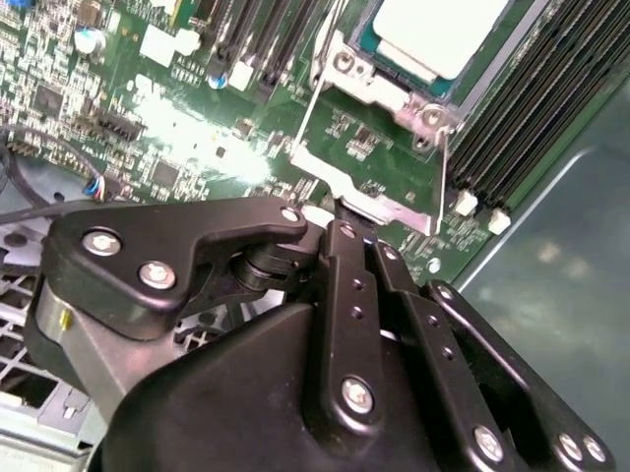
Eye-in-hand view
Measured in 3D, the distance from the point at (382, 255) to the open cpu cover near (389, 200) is 0.079 m.
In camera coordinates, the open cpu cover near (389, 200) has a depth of 0.197 m.
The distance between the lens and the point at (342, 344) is 0.072 m.
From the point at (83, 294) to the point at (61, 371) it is 0.024 m.
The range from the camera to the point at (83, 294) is 0.067 m.
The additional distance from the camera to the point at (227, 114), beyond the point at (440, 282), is 0.051 m.
